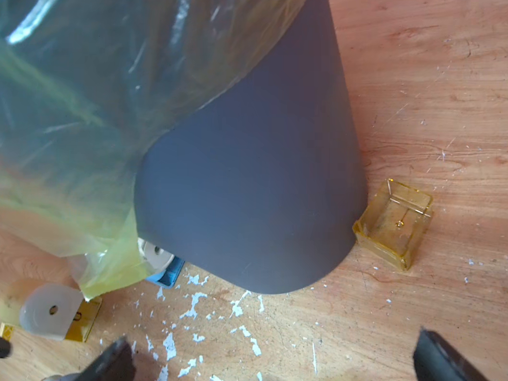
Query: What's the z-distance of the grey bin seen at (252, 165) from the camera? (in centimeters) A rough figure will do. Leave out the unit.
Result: 17
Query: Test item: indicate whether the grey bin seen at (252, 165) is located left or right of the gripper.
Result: left
